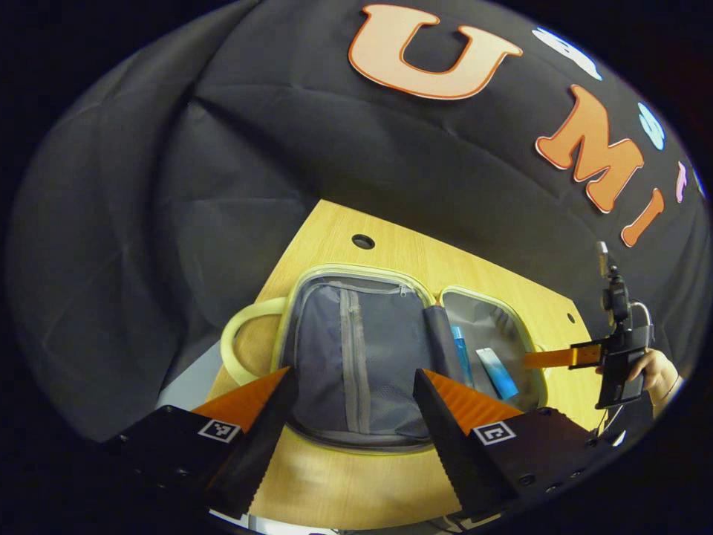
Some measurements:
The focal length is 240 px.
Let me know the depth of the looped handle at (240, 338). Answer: Maybe 28.7 centimetres.
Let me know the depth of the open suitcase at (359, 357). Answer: Maybe 29.4 centimetres.
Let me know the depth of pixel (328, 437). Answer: Maybe 19.4 centimetres.
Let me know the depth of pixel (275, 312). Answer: Maybe 31.9 centimetres.
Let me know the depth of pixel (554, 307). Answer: Maybe 66.8 centimetres.
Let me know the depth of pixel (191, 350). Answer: Maybe 82.1 centimetres.
